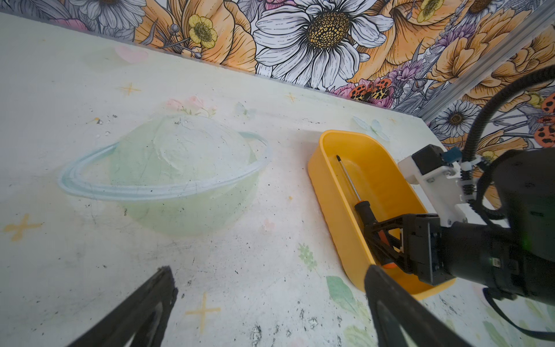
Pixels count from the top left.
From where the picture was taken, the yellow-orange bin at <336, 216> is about 28.2 cm away.
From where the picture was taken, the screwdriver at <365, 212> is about 32.7 cm away.
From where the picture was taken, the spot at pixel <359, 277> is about 24.4 cm away.
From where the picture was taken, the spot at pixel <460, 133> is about 70.6 cm away.
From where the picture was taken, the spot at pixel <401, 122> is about 65.8 cm away.
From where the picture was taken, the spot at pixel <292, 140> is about 39.2 cm away.
